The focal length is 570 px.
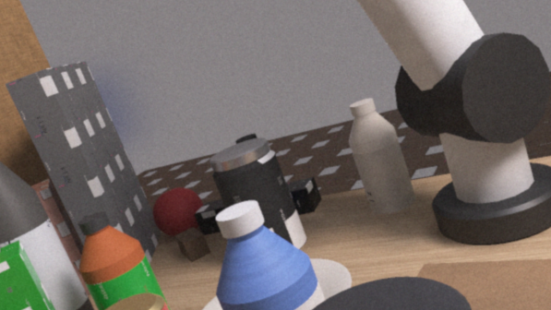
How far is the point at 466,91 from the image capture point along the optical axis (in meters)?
0.51

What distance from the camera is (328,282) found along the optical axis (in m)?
0.58

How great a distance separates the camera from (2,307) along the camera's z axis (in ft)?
1.67

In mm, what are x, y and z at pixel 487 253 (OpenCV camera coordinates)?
(204, 95, 548)

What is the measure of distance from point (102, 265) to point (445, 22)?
404 millimetres

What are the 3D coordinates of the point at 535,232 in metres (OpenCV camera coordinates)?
(0.248, 0.073, 0.544)

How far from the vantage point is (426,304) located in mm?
228

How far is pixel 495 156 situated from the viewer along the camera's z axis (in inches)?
21.87

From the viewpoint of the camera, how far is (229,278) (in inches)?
14.79

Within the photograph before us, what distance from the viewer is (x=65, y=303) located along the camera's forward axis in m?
0.67

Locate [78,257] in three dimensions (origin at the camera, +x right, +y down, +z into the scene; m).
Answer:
(-0.283, 0.148, 0.819)

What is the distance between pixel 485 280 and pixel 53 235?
488 mm

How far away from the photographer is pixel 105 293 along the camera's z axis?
58.4 cm

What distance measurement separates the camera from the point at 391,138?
0.71 meters

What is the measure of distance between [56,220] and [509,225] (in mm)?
591
